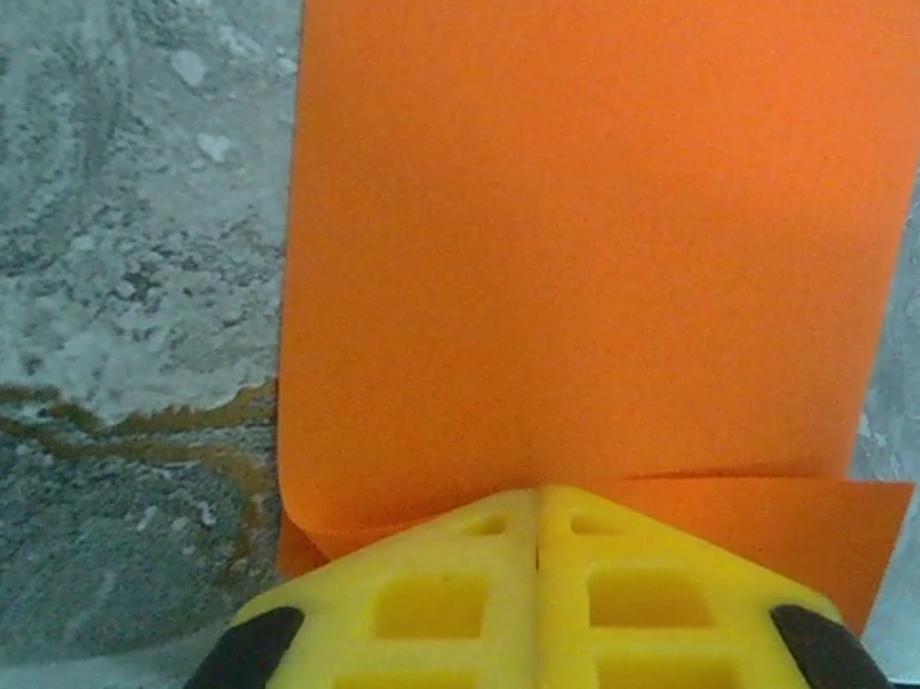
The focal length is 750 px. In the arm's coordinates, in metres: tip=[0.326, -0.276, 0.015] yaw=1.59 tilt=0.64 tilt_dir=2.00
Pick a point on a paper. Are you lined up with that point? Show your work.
Paper: pixel (607, 134)
Going straight down, the gripper lands at: (527, 527)
Gap right in the image ≈ 0.010 m
Gap up in the image ≈ 0.048 m
Image right, in the arm's axes = (cos(yaw), sin(yaw)) = (cos(1.59), sin(1.59)) = (-0.019, 1.000)
Image up, in the arm's axes = (-sin(yaw), cos(yaw)) = (-1.000, -0.019)
Move = gap right × image right + gap up × image up = 0.010 × (-0.019, 1.000) + 0.048 × (-1.000, -0.019) = (-0.048, 0.009) m
Goal = tip + move = (0.326, -0.276) + (-0.048, 0.009) = (0.278, -0.267) m
Distance to move = √((-0.048)² + 0.009²) = 0.049 m
Lined up (within 0.02 m)? 0.049 ≥ 0.02, so no
